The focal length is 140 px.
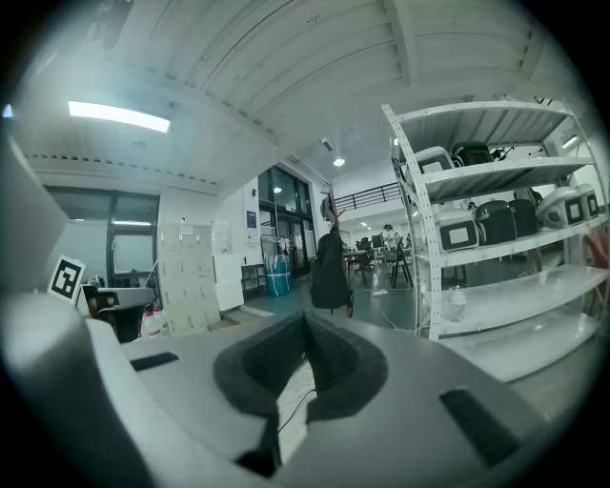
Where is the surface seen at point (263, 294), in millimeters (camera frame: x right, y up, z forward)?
(-991, -1296, 3313)

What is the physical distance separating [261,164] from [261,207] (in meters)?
2.368

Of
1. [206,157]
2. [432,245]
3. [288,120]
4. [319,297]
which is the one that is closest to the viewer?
[432,245]

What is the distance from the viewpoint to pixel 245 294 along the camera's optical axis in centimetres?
300.7

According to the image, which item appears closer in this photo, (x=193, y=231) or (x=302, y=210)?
(x=193, y=231)

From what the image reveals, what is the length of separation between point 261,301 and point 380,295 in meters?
2.260

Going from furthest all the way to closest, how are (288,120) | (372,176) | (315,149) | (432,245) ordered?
1. (372,176)
2. (315,149)
3. (288,120)
4. (432,245)

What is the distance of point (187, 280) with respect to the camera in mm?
1935

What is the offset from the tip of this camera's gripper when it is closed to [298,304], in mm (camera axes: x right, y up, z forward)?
(-91, -1054, 2308)

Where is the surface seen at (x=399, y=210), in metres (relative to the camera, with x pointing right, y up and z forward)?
(4.179, 1.383, 5.564)

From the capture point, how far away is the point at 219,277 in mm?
2390

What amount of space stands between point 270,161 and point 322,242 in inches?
70.19

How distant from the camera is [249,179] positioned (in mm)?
2529

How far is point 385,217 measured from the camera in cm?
628.1

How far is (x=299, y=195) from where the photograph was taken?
6.429 meters

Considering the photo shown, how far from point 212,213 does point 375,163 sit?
717.7 cm

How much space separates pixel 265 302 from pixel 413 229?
2.713 metres

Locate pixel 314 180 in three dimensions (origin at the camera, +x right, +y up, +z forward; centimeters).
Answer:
(49.1, 309.6, 695.4)

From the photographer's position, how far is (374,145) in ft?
16.551

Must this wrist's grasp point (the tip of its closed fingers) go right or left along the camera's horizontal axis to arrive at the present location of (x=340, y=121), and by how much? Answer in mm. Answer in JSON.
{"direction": "right", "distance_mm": 464}

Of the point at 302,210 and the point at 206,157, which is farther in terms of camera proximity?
the point at 302,210

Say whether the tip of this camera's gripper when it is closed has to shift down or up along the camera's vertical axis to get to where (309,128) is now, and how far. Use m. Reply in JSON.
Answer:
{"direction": "up", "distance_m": 1.575}

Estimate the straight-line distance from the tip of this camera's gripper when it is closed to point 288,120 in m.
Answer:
2.246

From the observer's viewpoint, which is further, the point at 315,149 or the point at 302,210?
the point at 302,210

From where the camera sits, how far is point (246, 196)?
12.112 feet

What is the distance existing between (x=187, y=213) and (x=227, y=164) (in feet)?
4.226

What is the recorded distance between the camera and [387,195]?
19.212 ft
